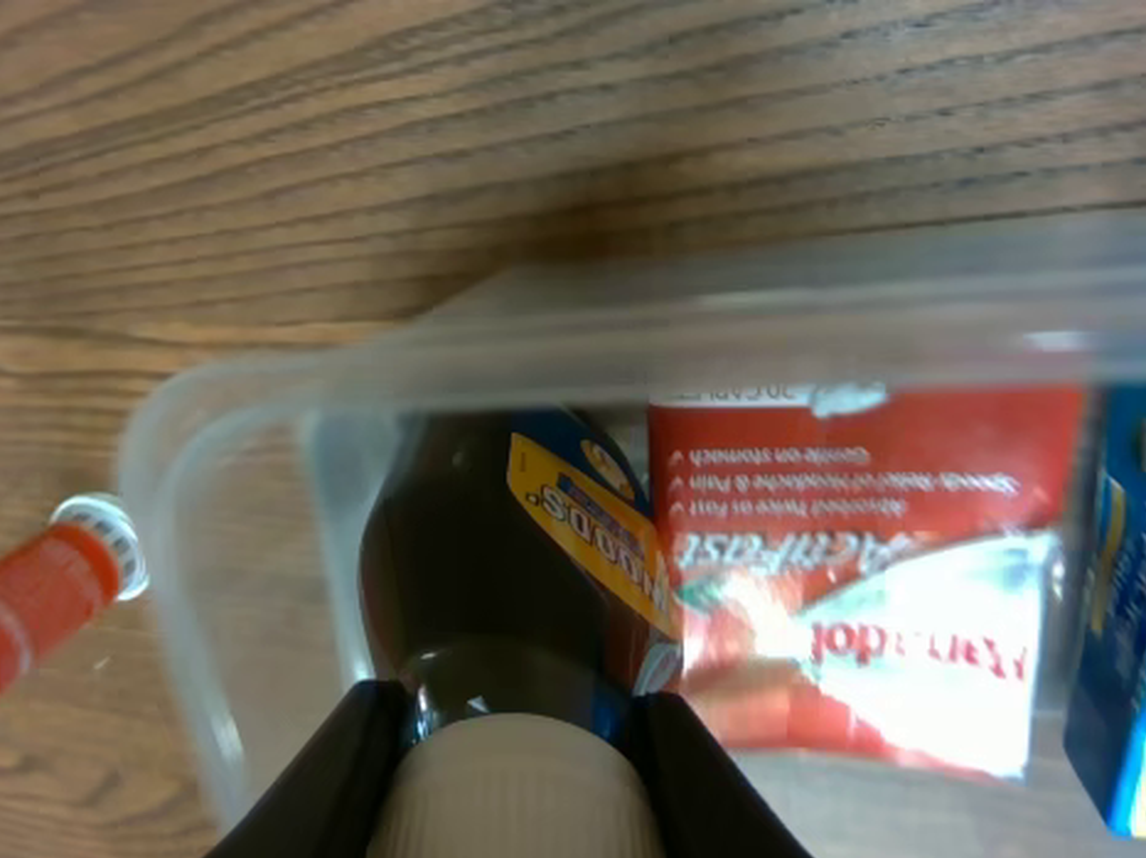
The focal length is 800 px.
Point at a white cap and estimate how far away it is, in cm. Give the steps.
Pixel: (520, 797)
Endpoints: (387, 798), (645, 798)
Span in pixels = 645 - 387 = 258 px
Real span: about 2.5 cm
Distance from the camera = focal length * real span / span in pixels = 800 * 2.5 / 258 = 7.8 cm
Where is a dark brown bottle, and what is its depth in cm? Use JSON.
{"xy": [520, 618], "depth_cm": 9.8}
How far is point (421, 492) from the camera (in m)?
0.12
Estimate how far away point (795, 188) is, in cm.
15.6
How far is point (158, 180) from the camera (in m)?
0.19
